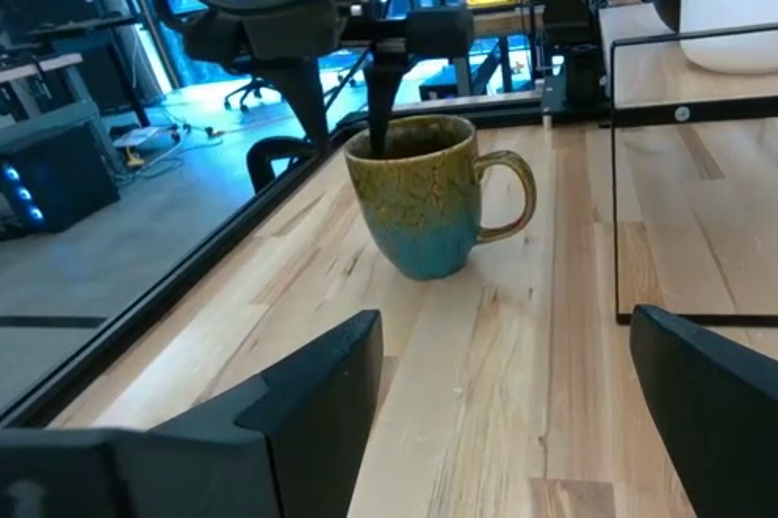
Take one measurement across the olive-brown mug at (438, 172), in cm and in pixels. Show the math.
Physical size ~ 11.7 cm
Edge pixels: (417, 116), (469, 250)
Size in the image = sqrt((469 - 417)**2 + (250 - 116)**2) = 144 px
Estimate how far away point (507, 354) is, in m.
0.336
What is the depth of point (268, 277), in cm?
46.4
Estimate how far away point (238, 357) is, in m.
0.369
